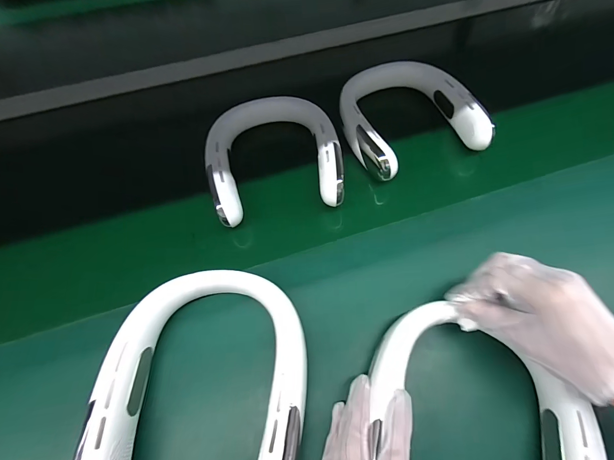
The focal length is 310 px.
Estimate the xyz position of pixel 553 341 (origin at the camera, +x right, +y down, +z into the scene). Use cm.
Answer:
(19.3, 8.7, 23.3)

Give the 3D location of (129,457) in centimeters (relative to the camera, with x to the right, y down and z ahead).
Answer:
(-16.0, 20.5, 28.7)

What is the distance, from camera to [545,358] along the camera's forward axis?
0.240 m

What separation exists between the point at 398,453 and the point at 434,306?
0.429ft

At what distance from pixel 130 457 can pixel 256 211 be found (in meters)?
0.302

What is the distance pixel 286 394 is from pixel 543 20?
6.918ft

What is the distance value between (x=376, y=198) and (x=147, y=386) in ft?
1.207

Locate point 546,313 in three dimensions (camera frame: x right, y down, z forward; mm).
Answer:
(189, 66, 234)

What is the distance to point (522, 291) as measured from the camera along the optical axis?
247mm

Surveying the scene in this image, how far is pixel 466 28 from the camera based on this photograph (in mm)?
1225

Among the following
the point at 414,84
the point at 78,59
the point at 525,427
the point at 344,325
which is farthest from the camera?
the point at 78,59

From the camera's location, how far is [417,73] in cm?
48.7

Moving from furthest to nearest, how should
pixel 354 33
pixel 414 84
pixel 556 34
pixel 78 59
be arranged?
pixel 556 34, pixel 354 33, pixel 78 59, pixel 414 84

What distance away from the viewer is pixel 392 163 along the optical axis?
395mm

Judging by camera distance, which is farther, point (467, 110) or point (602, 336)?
point (467, 110)

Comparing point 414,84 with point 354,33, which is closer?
point 414,84

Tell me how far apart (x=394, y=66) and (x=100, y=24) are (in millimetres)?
907

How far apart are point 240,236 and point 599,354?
1.303 feet

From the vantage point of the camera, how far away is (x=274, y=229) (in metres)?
0.468

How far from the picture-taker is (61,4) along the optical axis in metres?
0.814

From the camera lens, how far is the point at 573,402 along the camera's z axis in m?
0.260

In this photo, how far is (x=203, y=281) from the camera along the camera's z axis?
340mm

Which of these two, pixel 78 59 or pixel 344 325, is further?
pixel 78 59
